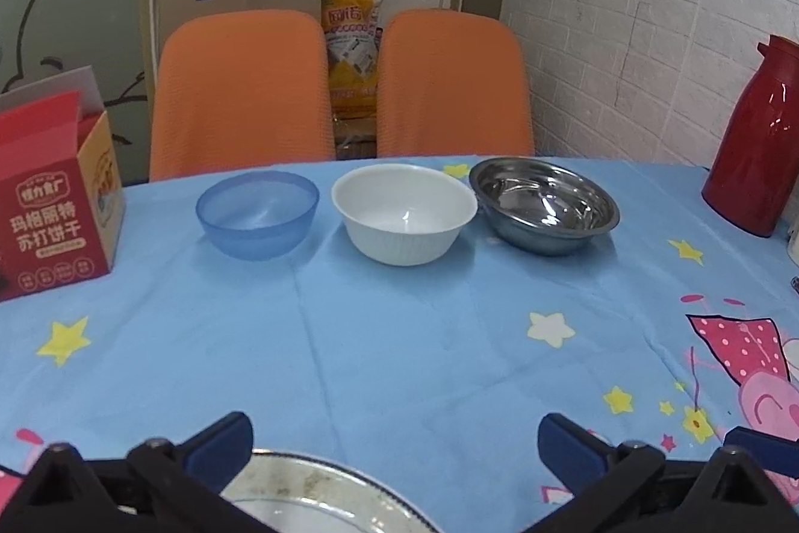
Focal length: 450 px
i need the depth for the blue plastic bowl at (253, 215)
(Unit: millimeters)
386 mm
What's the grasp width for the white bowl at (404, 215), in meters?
0.107 m
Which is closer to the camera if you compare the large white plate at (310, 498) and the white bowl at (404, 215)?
the large white plate
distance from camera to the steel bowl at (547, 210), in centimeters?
42.1 cm
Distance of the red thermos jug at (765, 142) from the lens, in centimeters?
44.0 cm
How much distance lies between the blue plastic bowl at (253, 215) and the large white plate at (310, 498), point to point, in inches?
11.0 in
